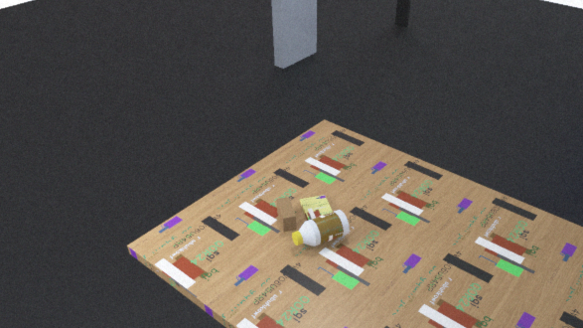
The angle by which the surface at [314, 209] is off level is 0°.
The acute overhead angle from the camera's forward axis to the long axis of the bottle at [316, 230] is 65°.
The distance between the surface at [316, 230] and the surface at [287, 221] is 8.4cm.
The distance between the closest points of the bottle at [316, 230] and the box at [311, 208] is 2.2cm.
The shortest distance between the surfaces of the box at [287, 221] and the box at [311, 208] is 3.2cm.
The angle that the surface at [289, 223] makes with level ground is 90°.
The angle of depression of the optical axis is 35°.
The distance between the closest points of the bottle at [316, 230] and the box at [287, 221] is 2.5cm.
